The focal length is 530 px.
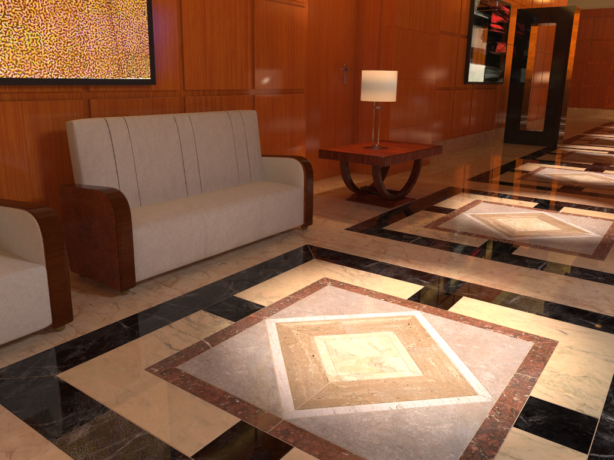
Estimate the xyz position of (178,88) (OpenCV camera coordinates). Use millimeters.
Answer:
(-964, -899, 3982)

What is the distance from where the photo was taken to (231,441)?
1.79 meters

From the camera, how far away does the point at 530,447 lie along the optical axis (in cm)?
179

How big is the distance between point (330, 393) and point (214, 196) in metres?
1.87

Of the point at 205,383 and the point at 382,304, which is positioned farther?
the point at 382,304

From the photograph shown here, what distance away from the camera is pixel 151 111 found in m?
3.82

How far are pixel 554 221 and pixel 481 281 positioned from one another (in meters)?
1.85

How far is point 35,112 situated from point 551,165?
274 inches

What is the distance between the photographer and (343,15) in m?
6.25

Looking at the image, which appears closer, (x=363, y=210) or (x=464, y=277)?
(x=464, y=277)

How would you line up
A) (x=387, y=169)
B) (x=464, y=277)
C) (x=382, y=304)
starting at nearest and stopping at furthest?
(x=382, y=304) → (x=464, y=277) → (x=387, y=169)

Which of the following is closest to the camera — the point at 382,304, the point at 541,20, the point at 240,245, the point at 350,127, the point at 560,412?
the point at 560,412

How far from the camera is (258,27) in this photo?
458 cm

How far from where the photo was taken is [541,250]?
388 centimetres

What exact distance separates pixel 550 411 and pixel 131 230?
2170mm

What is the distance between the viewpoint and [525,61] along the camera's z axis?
32.7 ft

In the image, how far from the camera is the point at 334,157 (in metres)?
4.95

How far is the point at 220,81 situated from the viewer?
4315 mm

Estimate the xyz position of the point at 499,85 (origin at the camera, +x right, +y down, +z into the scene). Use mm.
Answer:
(3707, -2383, 10249)

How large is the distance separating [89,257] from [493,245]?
2.79 meters

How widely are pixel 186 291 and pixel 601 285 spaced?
8.16 ft

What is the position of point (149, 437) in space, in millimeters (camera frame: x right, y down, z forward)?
(-535, 779, 1807)
